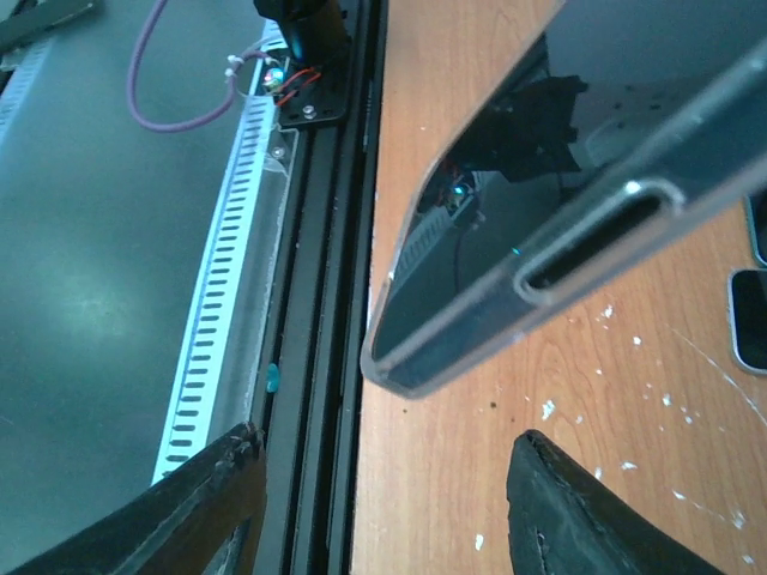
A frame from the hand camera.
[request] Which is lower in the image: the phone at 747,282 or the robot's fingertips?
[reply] the robot's fingertips
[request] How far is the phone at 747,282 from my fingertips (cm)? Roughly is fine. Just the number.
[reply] 31
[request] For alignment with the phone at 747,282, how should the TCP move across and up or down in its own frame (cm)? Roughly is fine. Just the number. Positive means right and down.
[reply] 23, 6
